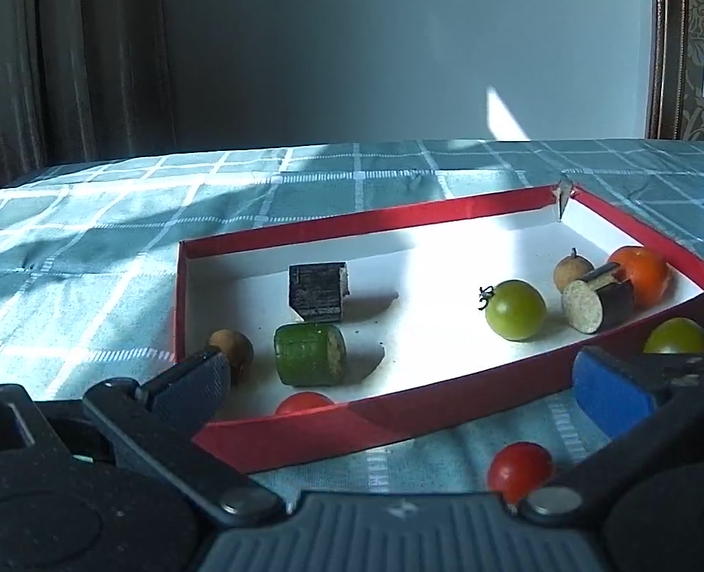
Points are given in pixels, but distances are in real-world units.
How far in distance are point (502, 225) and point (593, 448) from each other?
0.786ft

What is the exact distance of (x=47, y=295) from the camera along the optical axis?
35.6cm

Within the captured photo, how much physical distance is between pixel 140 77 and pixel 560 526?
1.445 m

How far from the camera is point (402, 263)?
38.1 cm

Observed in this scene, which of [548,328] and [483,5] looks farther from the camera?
[483,5]

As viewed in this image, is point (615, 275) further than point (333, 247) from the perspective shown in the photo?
No

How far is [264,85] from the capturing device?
125.9 cm

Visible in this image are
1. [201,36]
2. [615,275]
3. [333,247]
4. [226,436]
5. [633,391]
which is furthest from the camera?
[201,36]

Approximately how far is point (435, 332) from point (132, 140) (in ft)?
3.883

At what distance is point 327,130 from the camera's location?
50.28 inches

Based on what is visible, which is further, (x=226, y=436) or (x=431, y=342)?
(x=431, y=342)

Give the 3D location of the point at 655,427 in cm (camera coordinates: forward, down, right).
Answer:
(7.4, 2.5, 5.0)

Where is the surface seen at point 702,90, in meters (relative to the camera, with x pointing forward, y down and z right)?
(0.897, -0.412, 0.763)

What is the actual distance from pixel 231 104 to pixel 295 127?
188 mm

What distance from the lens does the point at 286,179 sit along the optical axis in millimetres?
573

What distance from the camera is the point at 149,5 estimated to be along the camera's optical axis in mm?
1182

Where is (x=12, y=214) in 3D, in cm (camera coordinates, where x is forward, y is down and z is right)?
(52.3, -7.1, -40.6)

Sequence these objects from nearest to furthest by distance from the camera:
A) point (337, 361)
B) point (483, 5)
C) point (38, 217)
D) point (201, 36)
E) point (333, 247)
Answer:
point (337, 361) < point (333, 247) < point (38, 217) < point (483, 5) < point (201, 36)

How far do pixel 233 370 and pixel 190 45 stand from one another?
4.120 feet

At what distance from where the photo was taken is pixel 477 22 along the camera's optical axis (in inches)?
41.72

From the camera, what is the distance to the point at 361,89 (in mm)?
1209

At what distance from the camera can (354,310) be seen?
1.077ft

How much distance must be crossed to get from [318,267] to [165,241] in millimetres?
195
